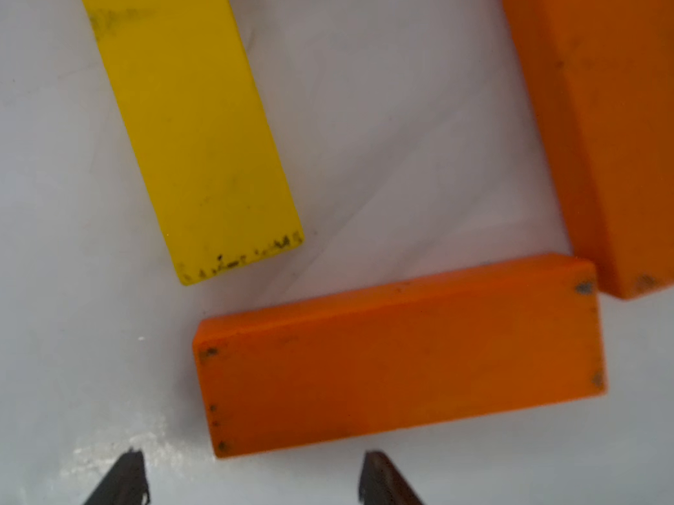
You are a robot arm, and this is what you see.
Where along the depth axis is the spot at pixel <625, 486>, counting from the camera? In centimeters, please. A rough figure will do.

13

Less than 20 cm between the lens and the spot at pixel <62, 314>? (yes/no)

Yes.

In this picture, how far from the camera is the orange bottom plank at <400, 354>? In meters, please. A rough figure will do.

0.10

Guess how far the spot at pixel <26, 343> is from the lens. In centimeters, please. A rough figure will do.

10

